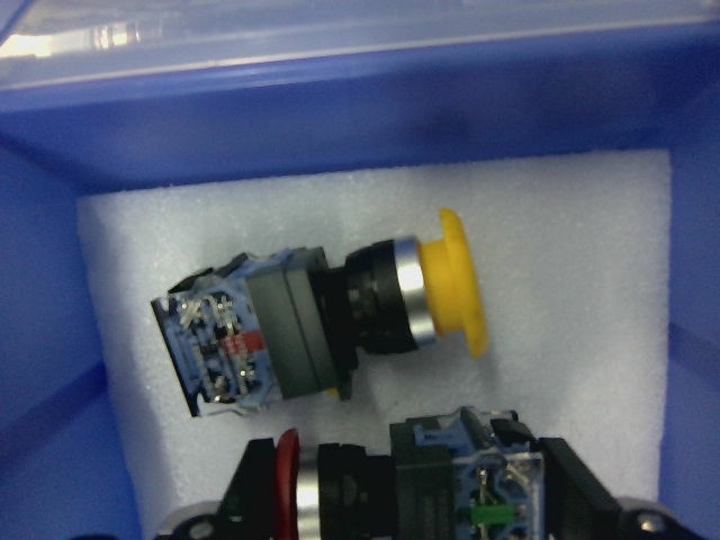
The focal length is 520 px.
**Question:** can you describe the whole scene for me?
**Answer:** the camera looks down into a blue plastic bin with a white foam-like lining at the bottom. a switch with a yellow mushroom-shaped button lies in the middle, and another with a red button is between dark gripper jaws at the bottom edge. both switches have black bodies and clear-covered contact blocks with metal parts visible.

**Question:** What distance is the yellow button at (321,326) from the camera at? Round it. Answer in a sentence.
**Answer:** In this image, the depth of the yellow button at (321,326) is roughly 0.13m.

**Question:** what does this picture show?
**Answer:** two push-button switches in a blue bin lined with white foam, with one of them at the gripper's jaws.

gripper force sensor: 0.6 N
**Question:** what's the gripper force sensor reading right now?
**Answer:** 0.6 N

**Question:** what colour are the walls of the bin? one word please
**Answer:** blue

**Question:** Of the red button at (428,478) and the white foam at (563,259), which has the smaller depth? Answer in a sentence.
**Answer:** Of the red button at (428,478) and the white foam at (563,259), the lower depth value goes to the red button.

